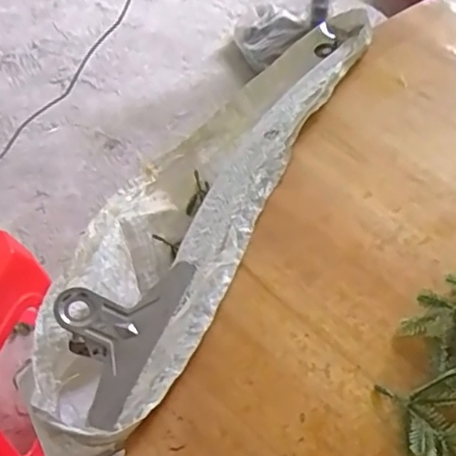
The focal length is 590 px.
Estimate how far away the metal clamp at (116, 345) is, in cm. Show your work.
Edge pixels: (184, 261), (96, 429)
Actual size ≈ 12.2 cm
Apparent size = √((184 - 96)² + (429 - 261)²) = 190 px
Depth = focal length × actual size / apparent size = 590 × 12.2 / 190 = 37.9 cm
